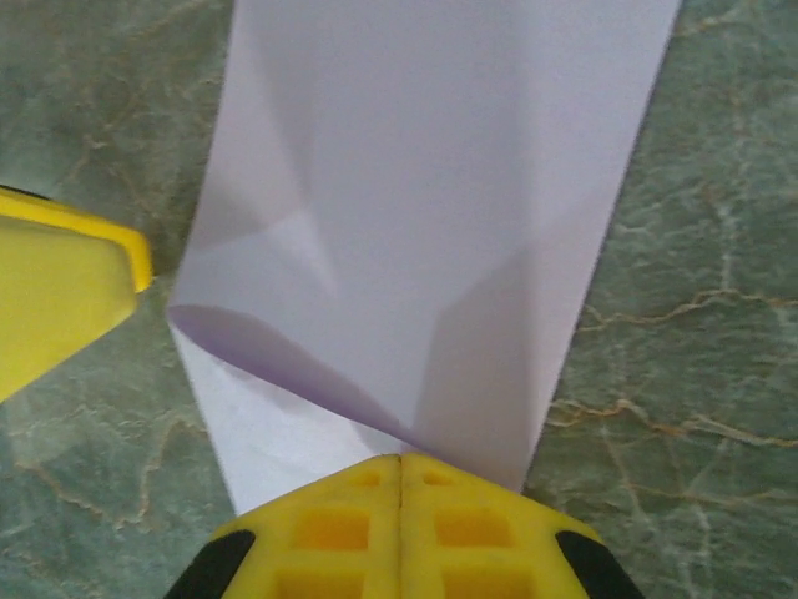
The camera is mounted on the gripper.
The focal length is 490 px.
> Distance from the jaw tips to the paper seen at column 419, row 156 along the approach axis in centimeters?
about 2.8 cm
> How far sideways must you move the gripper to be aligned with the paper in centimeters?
0.3 cm to the right
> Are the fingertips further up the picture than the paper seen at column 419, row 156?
no
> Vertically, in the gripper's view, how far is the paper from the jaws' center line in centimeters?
5.5 cm up
